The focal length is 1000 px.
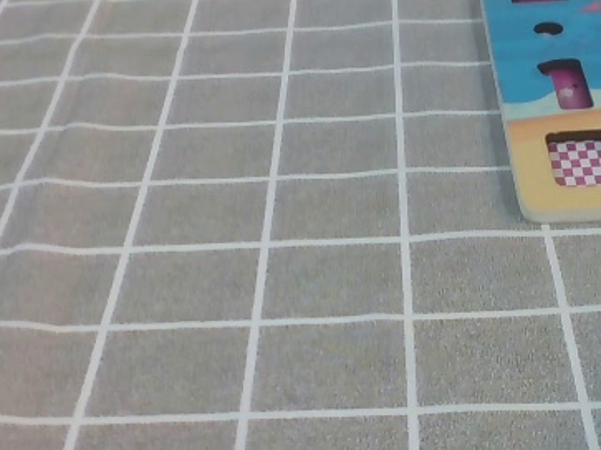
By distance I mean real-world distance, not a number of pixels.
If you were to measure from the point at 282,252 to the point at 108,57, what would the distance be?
18.2cm

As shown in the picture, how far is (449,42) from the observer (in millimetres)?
459

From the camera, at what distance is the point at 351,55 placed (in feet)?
1.51

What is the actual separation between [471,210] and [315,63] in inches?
5.29

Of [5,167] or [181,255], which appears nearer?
[181,255]

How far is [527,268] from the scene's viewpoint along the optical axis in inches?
12.90

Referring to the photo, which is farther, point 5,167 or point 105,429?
point 5,167

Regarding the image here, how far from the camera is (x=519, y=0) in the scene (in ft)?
1.56

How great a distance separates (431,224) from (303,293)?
5.5 centimetres

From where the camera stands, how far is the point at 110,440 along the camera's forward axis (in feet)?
0.95

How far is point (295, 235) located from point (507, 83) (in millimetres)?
116

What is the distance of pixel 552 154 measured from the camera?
1.210ft

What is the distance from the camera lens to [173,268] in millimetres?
353

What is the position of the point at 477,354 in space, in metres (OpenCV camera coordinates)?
(0.053, 0.039, 0.298)

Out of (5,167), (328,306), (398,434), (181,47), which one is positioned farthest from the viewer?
(181,47)

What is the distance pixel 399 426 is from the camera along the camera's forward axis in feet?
0.92

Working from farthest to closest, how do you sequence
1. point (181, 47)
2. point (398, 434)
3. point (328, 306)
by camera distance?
point (181, 47) > point (328, 306) > point (398, 434)

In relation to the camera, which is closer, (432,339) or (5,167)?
(432,339)

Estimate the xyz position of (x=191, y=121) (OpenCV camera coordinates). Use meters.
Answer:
(-0.046, -0.043, 0.432)

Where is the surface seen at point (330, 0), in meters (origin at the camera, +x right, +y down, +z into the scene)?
(0.015, -0.111, 0.509)

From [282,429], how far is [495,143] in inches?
6.33

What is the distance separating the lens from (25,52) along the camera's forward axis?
0.50 meters

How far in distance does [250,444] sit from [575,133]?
17.9 centimetres
